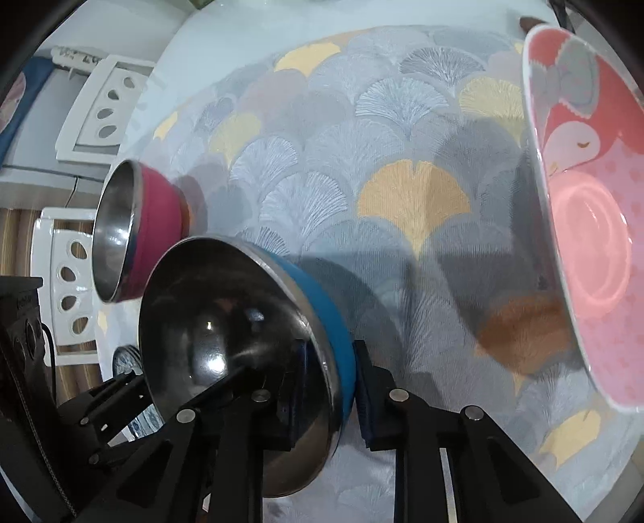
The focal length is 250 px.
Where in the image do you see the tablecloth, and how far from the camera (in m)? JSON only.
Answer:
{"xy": [402, 161], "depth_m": 0.122}

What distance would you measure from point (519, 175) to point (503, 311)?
7.5cm

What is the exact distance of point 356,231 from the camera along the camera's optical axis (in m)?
0.132

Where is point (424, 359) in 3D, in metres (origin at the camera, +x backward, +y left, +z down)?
(-0.115, -0.053, 0.041)

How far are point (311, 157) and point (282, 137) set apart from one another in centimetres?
3.1

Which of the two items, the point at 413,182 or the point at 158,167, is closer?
the point at 413,182

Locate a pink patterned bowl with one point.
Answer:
(592, 241)

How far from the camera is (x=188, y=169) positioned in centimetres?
18.9

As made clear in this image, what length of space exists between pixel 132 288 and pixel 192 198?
92 millimetres

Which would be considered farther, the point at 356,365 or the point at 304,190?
the point at 304,190

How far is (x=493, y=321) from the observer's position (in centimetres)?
10.2

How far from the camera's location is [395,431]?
6.3cm

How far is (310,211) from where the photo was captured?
0.142 metres

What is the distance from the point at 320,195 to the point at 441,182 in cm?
7.0

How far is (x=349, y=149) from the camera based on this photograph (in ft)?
0.439

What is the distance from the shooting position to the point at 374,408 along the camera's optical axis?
7.2 centimetres

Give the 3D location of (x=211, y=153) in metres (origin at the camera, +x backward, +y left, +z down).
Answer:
(-0.177, 0.095, -0.108)

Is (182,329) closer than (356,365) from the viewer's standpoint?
No

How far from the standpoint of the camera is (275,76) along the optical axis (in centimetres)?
15.5
